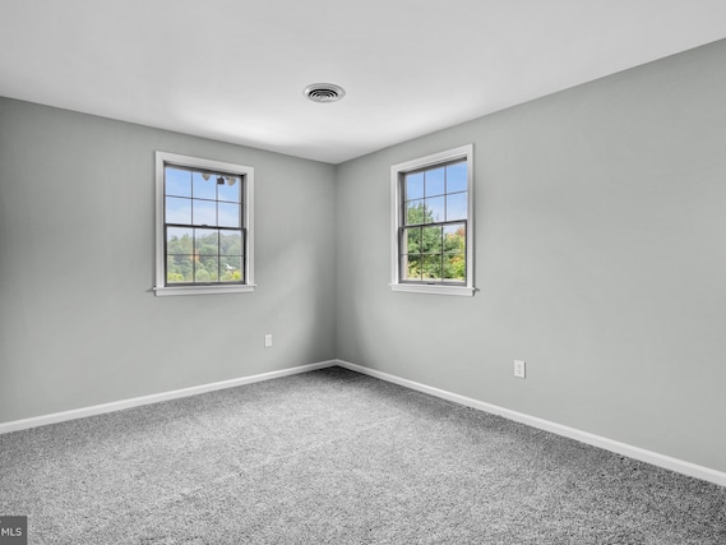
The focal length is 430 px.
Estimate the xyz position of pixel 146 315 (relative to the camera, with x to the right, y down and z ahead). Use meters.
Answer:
(-1.90, 0.38, 3.66)

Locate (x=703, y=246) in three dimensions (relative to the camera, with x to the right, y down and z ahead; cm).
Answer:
(193, -15, 250)

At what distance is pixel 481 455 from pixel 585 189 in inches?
75.0

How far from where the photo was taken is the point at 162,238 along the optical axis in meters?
3.73

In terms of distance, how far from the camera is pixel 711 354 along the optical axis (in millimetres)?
2484

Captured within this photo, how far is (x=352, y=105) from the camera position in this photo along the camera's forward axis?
3.31 m

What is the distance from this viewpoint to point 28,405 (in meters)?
3.10

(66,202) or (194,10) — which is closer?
(194,10)

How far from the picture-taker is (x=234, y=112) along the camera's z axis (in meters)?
3.42

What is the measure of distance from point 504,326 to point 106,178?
11.4 feet

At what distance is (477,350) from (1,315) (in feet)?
12.0

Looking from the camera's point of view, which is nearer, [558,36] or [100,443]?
[558,36]

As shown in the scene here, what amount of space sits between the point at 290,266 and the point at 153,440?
7.44 feet

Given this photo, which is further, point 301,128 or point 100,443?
point 301,128

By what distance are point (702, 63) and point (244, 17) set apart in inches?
101

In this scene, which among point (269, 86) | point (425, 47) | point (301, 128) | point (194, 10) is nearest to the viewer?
point (194, 10)

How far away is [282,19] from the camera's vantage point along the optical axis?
2196 millimetres

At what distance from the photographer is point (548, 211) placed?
3.19m

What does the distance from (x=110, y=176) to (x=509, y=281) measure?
3.37m

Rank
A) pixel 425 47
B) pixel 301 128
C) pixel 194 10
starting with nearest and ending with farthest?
pixel 194 10, pixel 425 47, pixel 301 128

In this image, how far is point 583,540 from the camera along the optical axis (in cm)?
193

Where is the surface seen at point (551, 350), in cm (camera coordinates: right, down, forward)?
(138, 57, 318)

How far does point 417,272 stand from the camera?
4.26 meters
